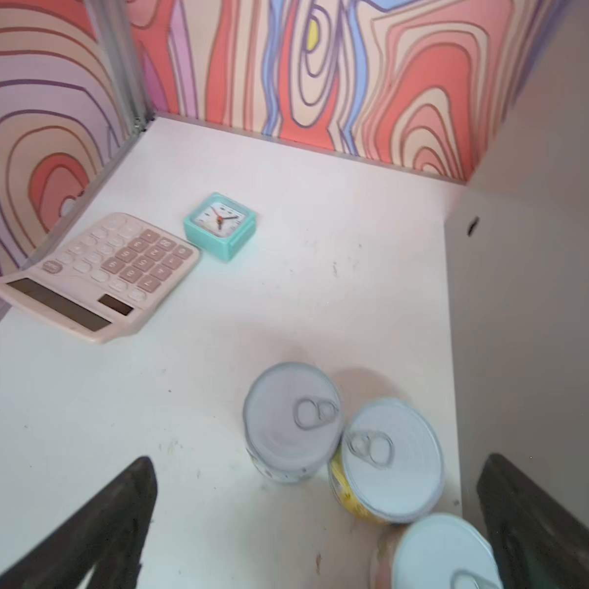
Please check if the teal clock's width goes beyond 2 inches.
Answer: yes
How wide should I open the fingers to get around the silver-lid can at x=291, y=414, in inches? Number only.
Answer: 2.8
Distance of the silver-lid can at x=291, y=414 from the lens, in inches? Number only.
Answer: 9.5
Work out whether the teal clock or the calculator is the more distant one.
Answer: teal clock
